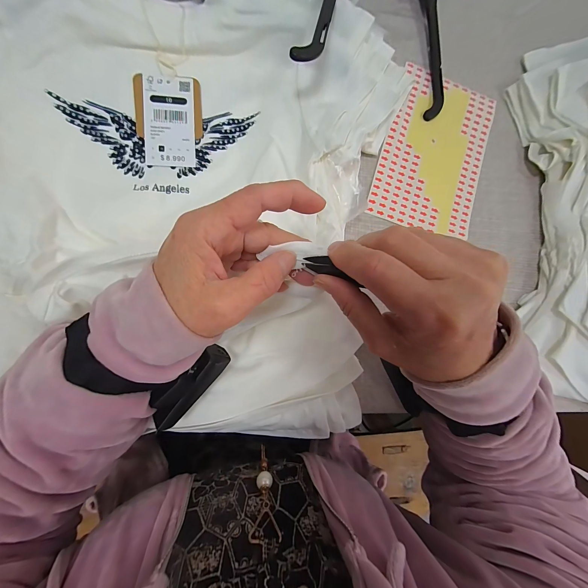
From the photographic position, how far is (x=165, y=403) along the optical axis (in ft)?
0.614

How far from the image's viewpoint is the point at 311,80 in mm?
267

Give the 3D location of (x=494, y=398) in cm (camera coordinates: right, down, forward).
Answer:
(12.4, 6.5, 16.1)

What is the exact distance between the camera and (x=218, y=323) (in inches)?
5.48

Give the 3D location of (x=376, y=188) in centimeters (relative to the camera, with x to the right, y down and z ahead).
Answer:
(9.3, -11.8, 29.1)

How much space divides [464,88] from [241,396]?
441mm

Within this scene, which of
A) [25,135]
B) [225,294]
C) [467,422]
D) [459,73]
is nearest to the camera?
[225,294]

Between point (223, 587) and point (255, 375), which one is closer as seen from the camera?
point (223, 587)

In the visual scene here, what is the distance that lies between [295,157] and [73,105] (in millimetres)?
206

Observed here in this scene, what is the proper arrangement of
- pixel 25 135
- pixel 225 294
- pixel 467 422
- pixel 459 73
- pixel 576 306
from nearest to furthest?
pixel 225 294
pixel 467 422
pixel 25 135
pixel 576 306
pixel 459 73

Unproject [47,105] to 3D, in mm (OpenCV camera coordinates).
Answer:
(-216, -165, 227)

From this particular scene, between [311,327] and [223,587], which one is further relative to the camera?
[311,327]

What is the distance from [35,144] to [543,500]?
516 millimetres

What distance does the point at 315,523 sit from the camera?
0.193m

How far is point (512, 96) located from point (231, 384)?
18.67 inches

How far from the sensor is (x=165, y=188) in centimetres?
24.0

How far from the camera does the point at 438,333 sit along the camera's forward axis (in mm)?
124

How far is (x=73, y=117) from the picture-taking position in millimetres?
236

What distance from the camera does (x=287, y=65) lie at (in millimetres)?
264

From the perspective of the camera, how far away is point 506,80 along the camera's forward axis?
33.0cm

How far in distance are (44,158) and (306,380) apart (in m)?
0.299

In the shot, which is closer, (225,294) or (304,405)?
(225,294)

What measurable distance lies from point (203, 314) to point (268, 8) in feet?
0.999
